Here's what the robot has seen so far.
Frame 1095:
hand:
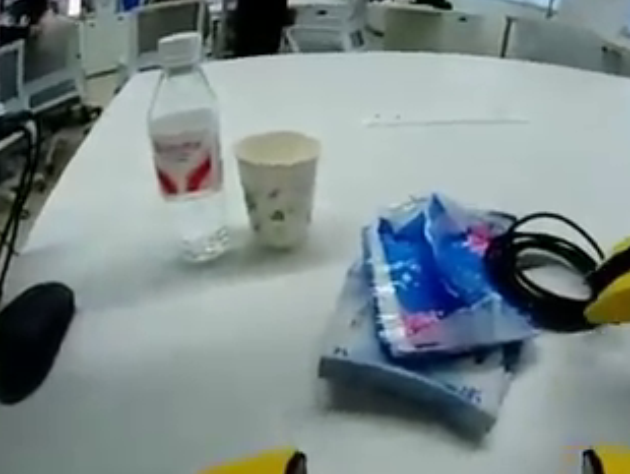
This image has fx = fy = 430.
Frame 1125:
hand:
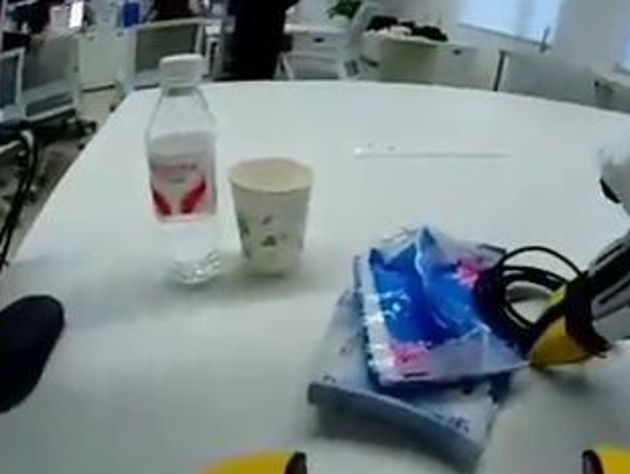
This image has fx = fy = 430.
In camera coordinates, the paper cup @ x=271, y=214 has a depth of 323 mm.
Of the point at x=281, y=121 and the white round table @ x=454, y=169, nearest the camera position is the white round table @ x=454, y=169.
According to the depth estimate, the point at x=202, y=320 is 310 mm from the camera.
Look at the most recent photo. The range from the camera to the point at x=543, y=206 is 500 mm.
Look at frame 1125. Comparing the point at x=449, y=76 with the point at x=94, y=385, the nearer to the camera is the point at x=94, y=385.
